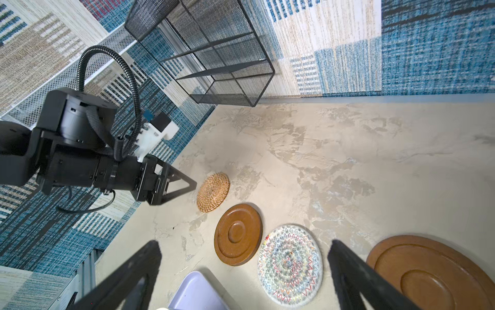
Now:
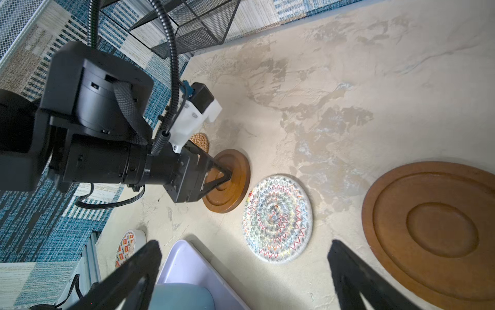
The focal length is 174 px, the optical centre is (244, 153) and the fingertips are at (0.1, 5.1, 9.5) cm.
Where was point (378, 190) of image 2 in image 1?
[378, 253]
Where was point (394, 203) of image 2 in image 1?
[391, 266]
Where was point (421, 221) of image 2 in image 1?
[412, 285]
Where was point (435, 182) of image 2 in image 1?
[422, 254]
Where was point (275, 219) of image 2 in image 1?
[289, 264]
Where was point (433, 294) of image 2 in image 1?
out of view
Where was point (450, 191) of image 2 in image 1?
[433, 264]
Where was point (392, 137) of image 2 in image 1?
[390, 210]
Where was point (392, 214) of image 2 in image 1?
[389, 275]
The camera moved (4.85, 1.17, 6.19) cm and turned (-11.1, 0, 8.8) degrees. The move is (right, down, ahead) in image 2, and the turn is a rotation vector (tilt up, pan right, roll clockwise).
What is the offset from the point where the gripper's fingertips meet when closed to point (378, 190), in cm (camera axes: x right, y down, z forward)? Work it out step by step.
Same point in image 1: (378, 253)
Lens distortion: small
Without the rotation = (378, 253) rotated by (11.1, 0, -8.8) degrees = (378, 193)
Parallax in y = 193 - 190 = 3 px, too small to triangulate
Depth ≈ 17.8 cm
Right of the camera ≈ 13.8 cm
Down from the camera ≈ 3.5 cm
From the fingertips = (right, down, depth) - fingertips = (13.8, 3.5, 17.8) - (0.1, 5.1, 9.5) = (13.7, -1.6, 8.3) cm
Would closing now pinch that exact spot? no
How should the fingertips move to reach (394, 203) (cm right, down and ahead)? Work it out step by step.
Same point in image 1: (391, 266)
Lens distortion: small
Without the rotation = (391, 266) rotated by (11.1, 0, -8.8) degrees = (390, 202)
Parallax in x = 390 - 394 = -4 px, too small to triangulate
Depth ≈ 16.9 cm
Right of the camera ≈ 14.6 cm
Down from the camera ≈ 4.5 cm
From the fingertips = (right, down, depth) - fingertips = (14.6, 4.5, 16.9) - (0.1, 5.1, 9.5) = (14.5, -0.6, 7.4) cm
Would closing now pinch that exact spot? no
